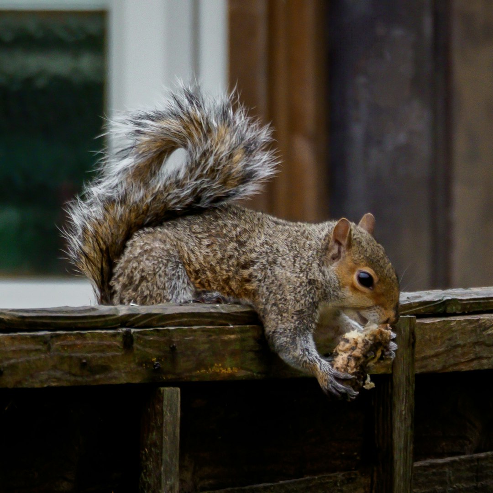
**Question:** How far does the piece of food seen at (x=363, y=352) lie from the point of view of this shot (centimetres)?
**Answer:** roughly 91.4 centimetres

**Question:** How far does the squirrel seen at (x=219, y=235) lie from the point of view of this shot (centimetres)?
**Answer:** roughly 109.3 centimetres

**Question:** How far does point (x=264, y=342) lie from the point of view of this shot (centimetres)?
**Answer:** roughly 91.6 centimetres

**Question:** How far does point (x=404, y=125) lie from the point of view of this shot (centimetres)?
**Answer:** roughly 147.3 centimetres

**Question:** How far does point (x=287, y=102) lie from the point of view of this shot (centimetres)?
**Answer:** roughly 142.7 centimetres

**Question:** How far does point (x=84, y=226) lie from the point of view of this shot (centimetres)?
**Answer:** roughly 108.5 centimetres

